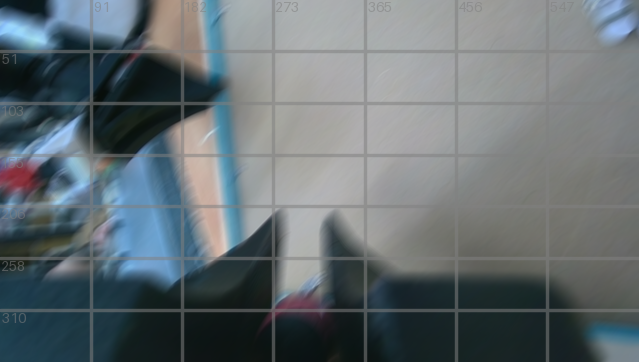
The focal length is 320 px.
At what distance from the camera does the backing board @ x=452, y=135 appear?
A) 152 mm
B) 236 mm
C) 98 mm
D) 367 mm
A
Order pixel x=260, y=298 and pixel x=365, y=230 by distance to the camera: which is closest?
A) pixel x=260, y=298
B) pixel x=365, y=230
A
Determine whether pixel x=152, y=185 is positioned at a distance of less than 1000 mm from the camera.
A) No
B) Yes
B
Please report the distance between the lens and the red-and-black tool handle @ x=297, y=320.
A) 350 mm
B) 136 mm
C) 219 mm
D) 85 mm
D
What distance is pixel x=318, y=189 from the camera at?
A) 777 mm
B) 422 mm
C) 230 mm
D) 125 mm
C
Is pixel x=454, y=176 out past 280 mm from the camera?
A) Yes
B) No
B
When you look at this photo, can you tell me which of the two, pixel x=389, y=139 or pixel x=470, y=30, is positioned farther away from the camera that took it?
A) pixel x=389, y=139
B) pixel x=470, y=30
A
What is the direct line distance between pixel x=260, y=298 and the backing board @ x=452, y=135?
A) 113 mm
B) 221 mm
A
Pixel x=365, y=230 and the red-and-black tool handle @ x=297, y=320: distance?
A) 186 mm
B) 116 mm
B
